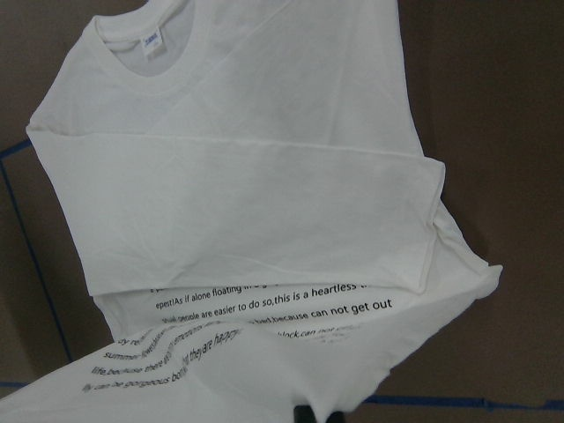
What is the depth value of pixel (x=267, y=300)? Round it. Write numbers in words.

forty-seven centimetres

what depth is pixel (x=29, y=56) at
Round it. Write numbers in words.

fifty-five centimetres

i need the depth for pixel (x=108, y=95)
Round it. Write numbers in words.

fifty centimetres

